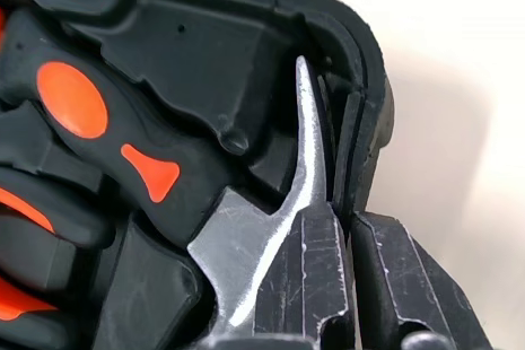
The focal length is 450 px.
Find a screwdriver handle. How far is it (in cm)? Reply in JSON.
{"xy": [175, 173], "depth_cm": 13.7}
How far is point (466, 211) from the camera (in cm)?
16.0
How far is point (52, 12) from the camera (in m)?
0.157
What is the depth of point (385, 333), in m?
0.066
